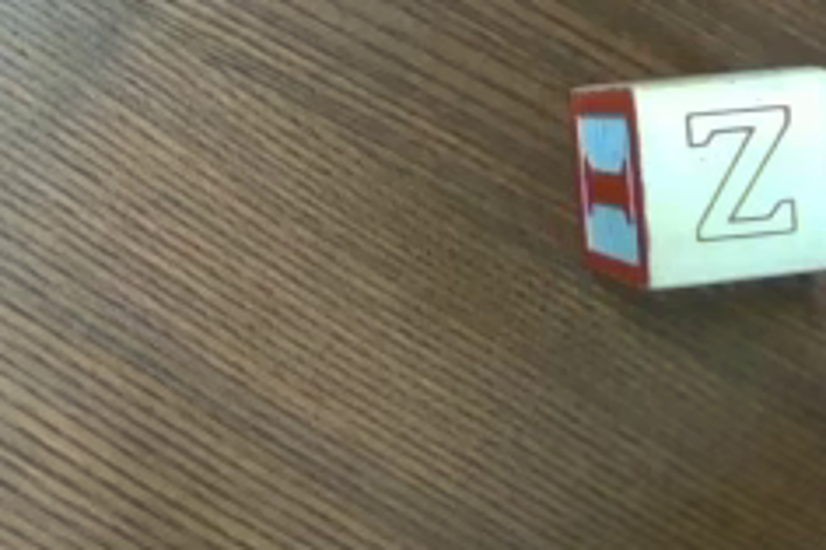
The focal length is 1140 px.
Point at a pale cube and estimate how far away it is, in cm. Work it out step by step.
Position in the image: (708, 148)
Endpoints: (701, 79), (719, 281)
Size in pixels = sqrt((719 - 701)^2 + (281 - 79)^2) = 203 px
Actual size ≈ 2.9 cm
Distance from the camera = focal length * actual size / size in pixels = 1140 * 2.9 / 203 = 16.3 cm
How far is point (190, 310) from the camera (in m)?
0.188
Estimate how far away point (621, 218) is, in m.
0.171
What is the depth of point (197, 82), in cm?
18.7
